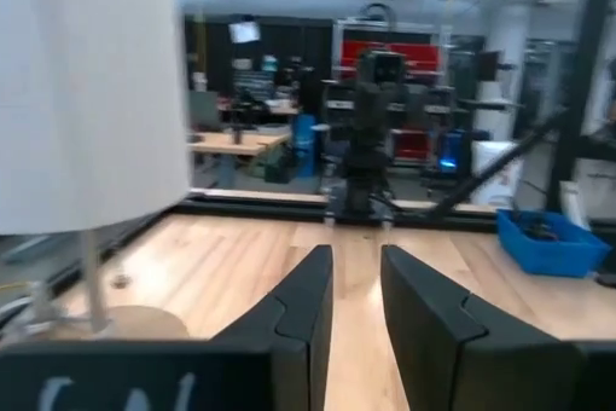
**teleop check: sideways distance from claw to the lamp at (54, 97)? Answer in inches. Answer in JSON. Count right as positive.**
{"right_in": -6.1}

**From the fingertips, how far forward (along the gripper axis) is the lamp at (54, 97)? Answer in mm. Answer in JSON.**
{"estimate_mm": 117}

